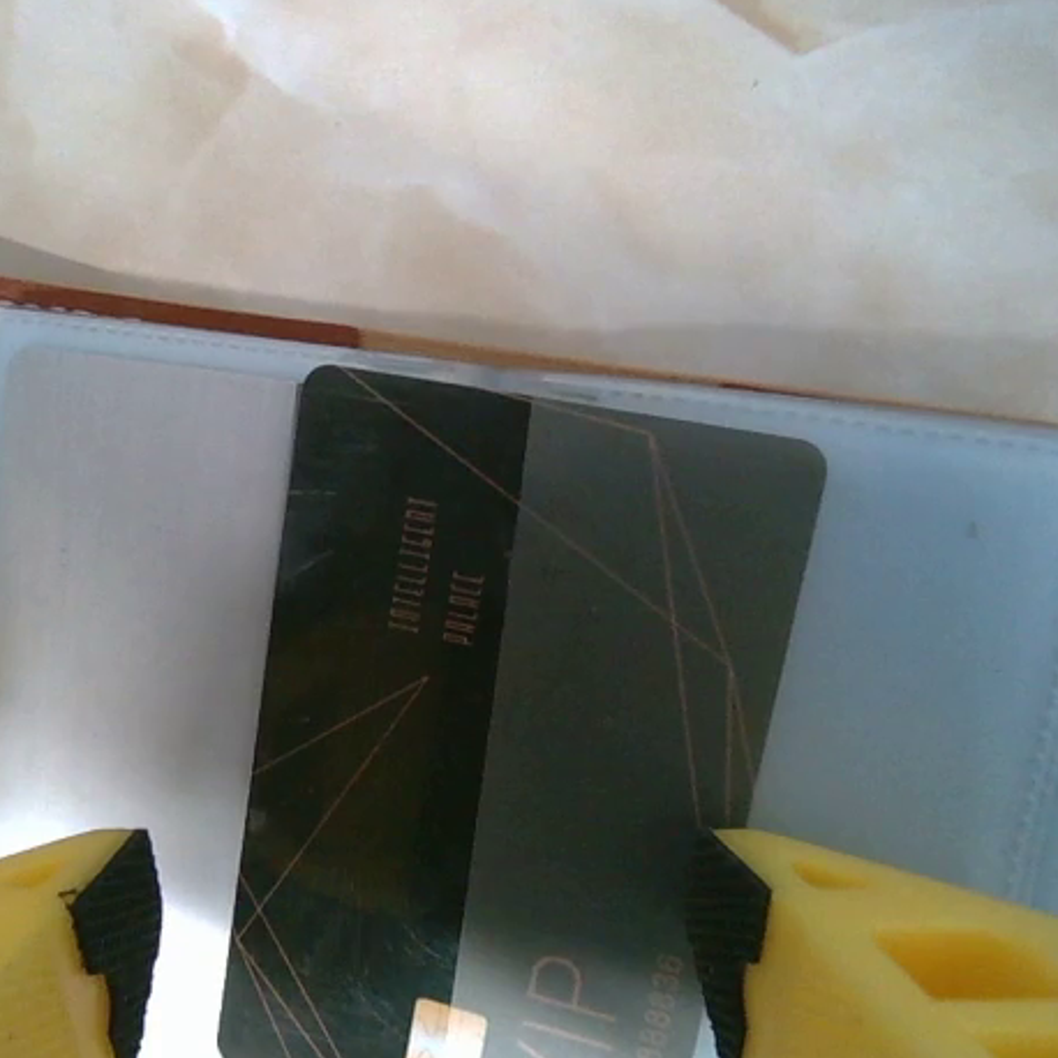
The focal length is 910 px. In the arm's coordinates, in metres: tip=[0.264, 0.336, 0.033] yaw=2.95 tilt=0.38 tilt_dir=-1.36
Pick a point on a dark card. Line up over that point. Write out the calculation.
Dark card: pixel (523, 731)
Going straight down, the gripper lands at: (437, 839)
Error right in the image ≈ 0.010 m
Error up in the image ≈ 0.013 m
Image right, in the arm's axes = (cos(yaw), sin(yaw)) = (cos(2.95), sin(2.95)) = (-0.982, 0.190)
Image up, in the arm's axes = (-sin(yaw), cos(yaw)) = (-0.190, -0.982)
Move = error right × image right + error up × image up = 0.010 × (-0.982, 0.190) + 0.013 × (-0.190, -0.982) = (-0.012, -0.011) m
Target = tip + move = (0.264, 0.336) + (-0.012, -0.011) = (0.252, 0.325) m
Distance to move = √((-0.012)² + (-0.011)²) = 0.016 m
Already lined up (within 0.02 m)? 0.016 < 0.02, so yes
